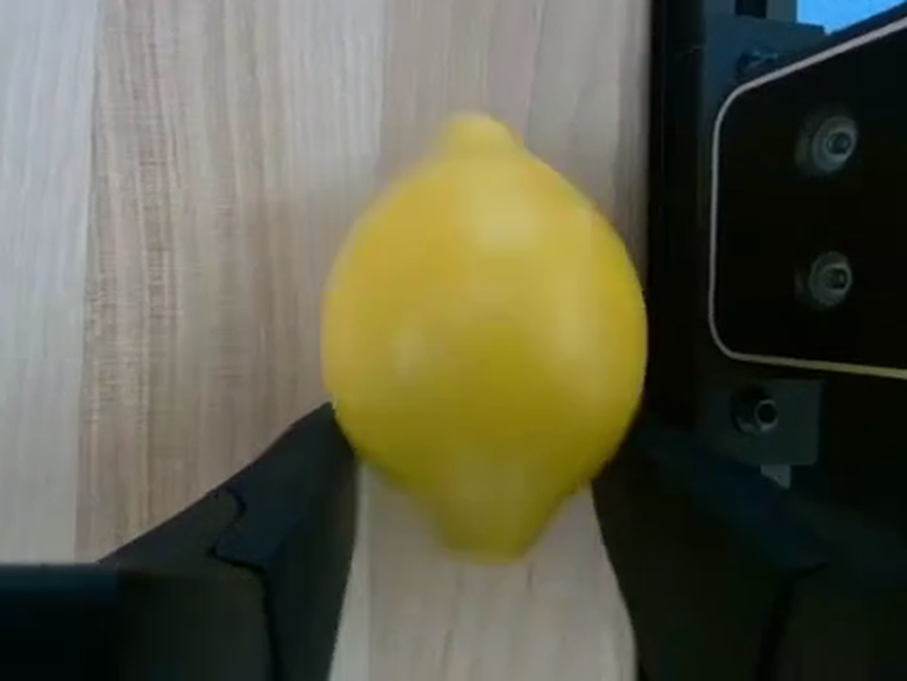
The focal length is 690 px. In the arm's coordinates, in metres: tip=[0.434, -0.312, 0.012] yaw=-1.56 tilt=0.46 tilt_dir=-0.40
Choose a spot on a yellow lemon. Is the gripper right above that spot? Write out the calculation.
Yellow lemon: at (486, 351)
Where the gripper would land: (457, 425)
Error right in the image ≈ -0.004 m
Error up in the image ≈ 0.012 m
Image right, in the arm's axes = (cos(yaw), sin(yaw)) = (cos(-1.56), sin(-1.56)) = (0.011, -1.000)
Image up, in the arm's axes = (-sin(yaw), cos(yaw)) = (1.000, 0.011)
Move = error right * image right + error up * image up = -0.004 * (0.011, -1.000) + 0.012 * (1.000, 0.011) = (0.012, 0.004) m
Goal = tip + move = (0.434, -0.312) + (0.012, 0.004) = (0.446, -0.308) m
Distance to move = sqrt(0.012^2 + 0.004^2) = 0.013 m
Lined up (within 0.02 m)? 0.013 < 0.02, so yes
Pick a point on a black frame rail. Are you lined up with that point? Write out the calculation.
Black frame rail: at (706, 172)
Where the gripper would land: (457, 425)
Error right in the image ≈ 0.041 m
Error up in the image ≈ 0.042 m
Image right, in the arm's axes = (cos(yaw), sin(yaw)) = (cos(-1.56), sin(-1.56)) = (0.011, -1.000)
Image up, in the arm's axes = (-sin(yaw), cos(yaw)) = (1.000, 0.011)
Move = error right * image right + error up * image up = 0.041 * (0.011, -1.000) + 0.042 * (1.000, 0.011) = (0.042, -0.041) m
Goal = tip + move = (0.434, -0.312) + (0.042, -0.041) = (0.476, -0.353) m
Distance to move = sqrt(0.042^2 + (-0.041)^2) = 0.059 m
Lined up (within 0.02 m)? 0.059 >= 0.02, so no
